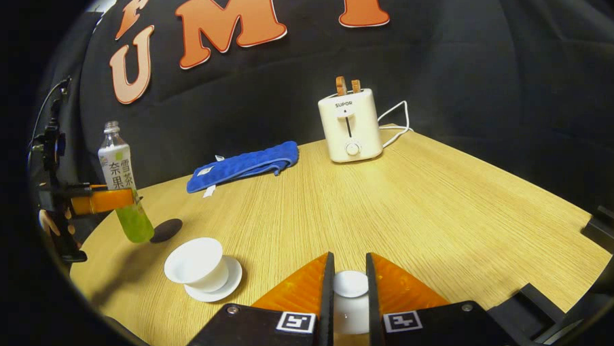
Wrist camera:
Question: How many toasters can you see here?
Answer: There is one toaster.

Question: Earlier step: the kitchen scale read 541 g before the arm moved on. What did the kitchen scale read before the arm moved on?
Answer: 541 g

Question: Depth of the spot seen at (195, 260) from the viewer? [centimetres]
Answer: 20.1

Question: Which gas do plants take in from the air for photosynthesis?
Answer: Carbon dioxide

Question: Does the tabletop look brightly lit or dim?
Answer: Brightly lit

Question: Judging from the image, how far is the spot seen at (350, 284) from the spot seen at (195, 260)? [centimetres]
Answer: 17.5

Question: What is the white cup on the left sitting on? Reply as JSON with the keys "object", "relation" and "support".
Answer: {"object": "white cup", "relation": "on", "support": "white saucer"}

